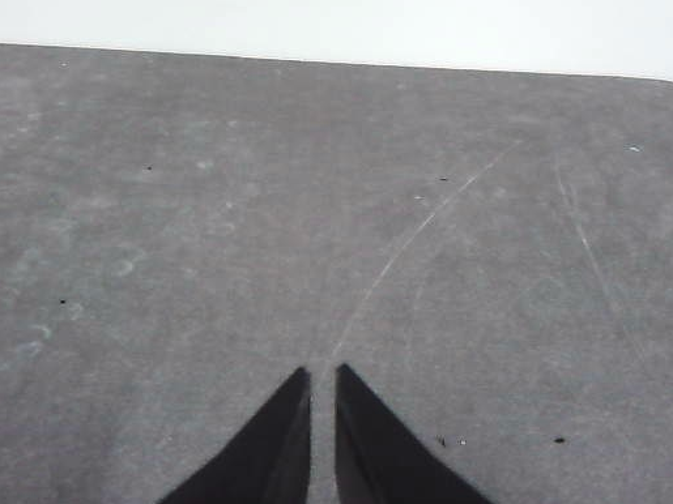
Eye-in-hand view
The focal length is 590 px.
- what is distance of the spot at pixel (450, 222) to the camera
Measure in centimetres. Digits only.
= 41.6
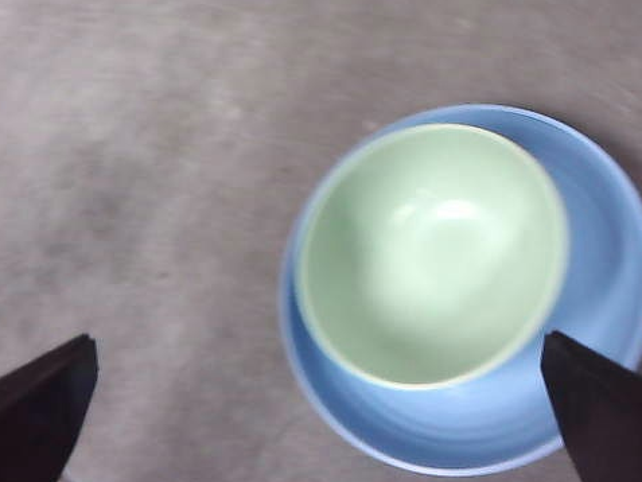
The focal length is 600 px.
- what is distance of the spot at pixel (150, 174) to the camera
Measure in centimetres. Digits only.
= 49.6
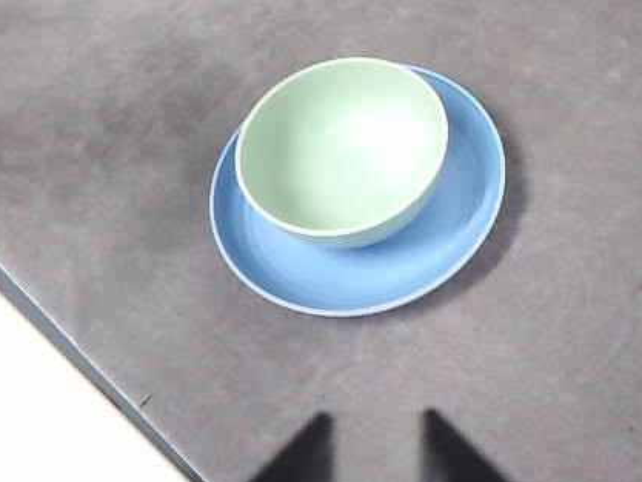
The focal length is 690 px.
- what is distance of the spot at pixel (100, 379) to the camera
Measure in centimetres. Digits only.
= 46.2
